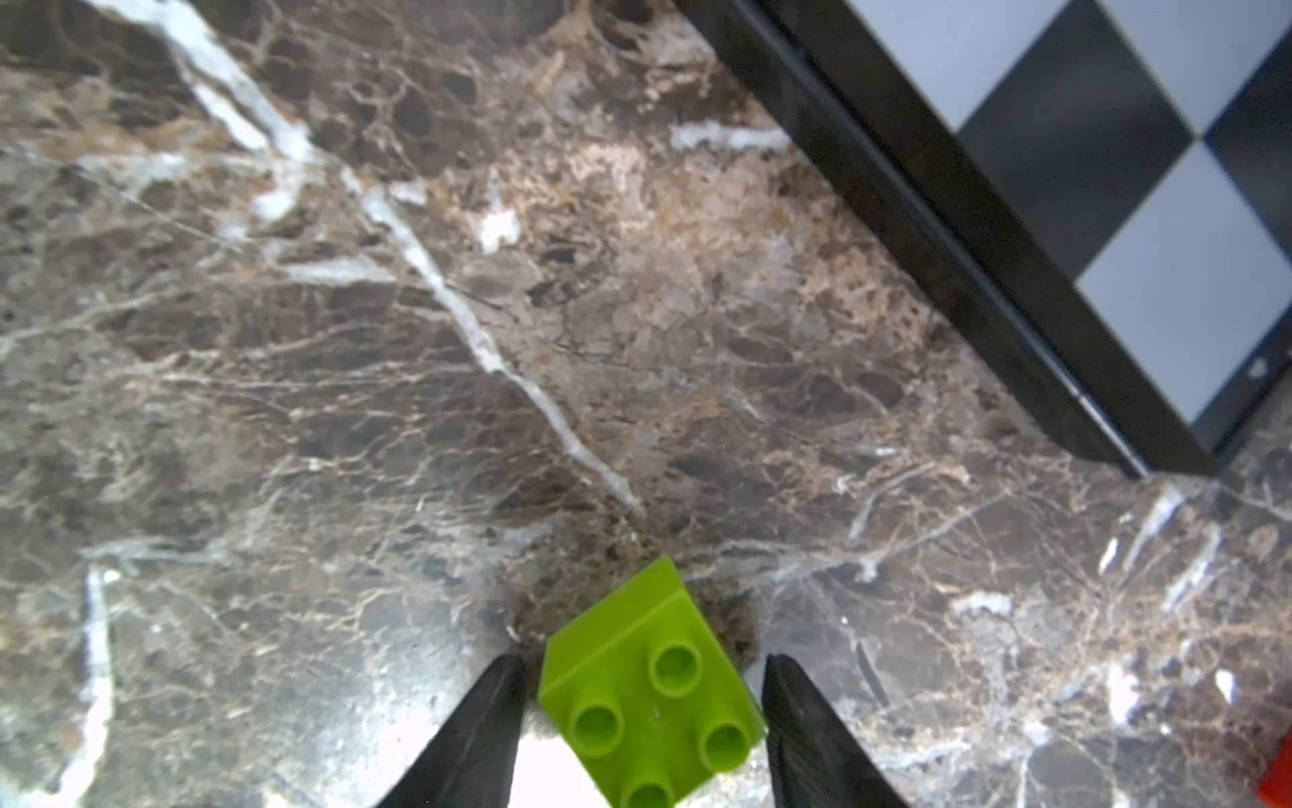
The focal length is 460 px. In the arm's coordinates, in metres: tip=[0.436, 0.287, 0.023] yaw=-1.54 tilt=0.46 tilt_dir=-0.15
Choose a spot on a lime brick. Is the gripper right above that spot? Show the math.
Lime brick: at (649, 693)
Spot straight below the gripper: (641, 673)
Error right in the image ≈ 0.001 m
Error up in the image ≈ 0.003 m
Image right, in the arm's axes = (cos(yaw), sin(yaw)) = (cos(-1.54), sin(-1.54)) = (0.031, -1.000)
Image up, in the arm's axes = (-sin(yaw), cos(yaw)) = (1.000, 0.031)
Move = error right · image right + error up · image up = 0.001 · (0.031, -1.000) + 0.003 · (1.000, 0.031) = (0.003, -0.001) m
Target = tip + move = (0.436, 0.287) + (0.003, -0.001) = (0.439, 0.286) m
Distance to move = √(0.003² + (-0.001)²) = 0.003 m
Lined up (within 0.02 m)? 0.003 < 0.02, so yes
